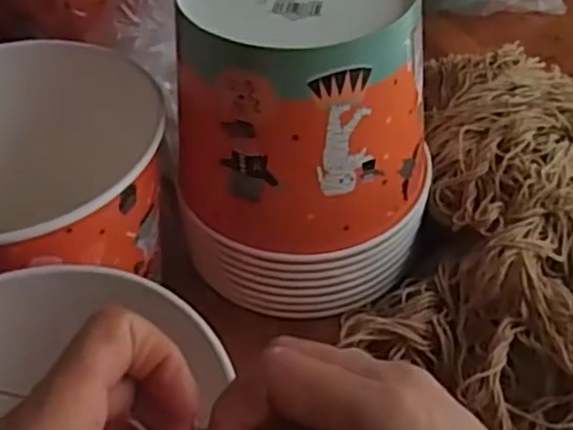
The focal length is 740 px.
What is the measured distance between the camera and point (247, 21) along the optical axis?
0.37m

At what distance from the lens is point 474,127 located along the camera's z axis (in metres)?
0.49

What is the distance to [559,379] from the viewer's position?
0.38 m

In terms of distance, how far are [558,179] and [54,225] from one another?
297 millimetres

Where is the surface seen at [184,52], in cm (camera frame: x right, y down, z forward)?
(-5.4, -8.7, 39.0)

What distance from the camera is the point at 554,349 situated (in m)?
0.39

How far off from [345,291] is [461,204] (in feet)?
0.29

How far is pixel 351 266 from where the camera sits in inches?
17.50

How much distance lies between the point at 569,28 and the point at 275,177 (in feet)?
1.36

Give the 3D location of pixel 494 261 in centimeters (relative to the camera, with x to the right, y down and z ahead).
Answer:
(11.8, 2.6, 42.4)

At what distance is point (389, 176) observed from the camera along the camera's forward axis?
41.5 cm

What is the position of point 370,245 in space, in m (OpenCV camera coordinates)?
(0.050, 0.018, 0.442)

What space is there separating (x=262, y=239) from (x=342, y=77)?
11.3 cm

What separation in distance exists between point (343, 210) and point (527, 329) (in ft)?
0.38

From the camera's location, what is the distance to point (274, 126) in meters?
0.37

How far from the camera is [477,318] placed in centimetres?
42.1

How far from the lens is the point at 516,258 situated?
40.8cm
